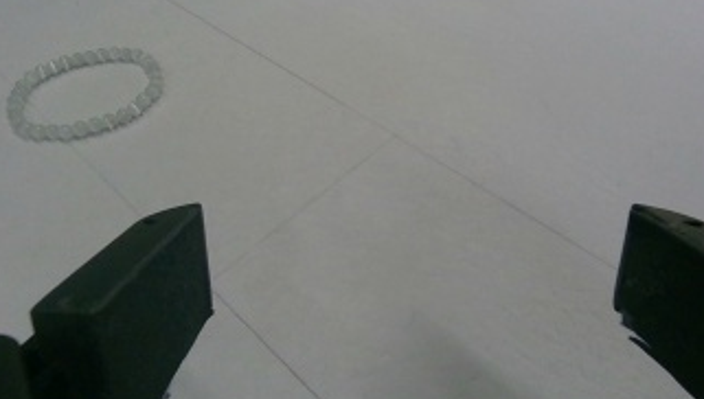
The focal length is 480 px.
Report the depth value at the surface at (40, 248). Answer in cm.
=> 16.5 cm.
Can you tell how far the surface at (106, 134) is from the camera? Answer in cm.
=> 20.0 cm.
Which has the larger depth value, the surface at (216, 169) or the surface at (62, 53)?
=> The surface at (62, 53).
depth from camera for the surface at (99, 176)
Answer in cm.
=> 18.6 cm.
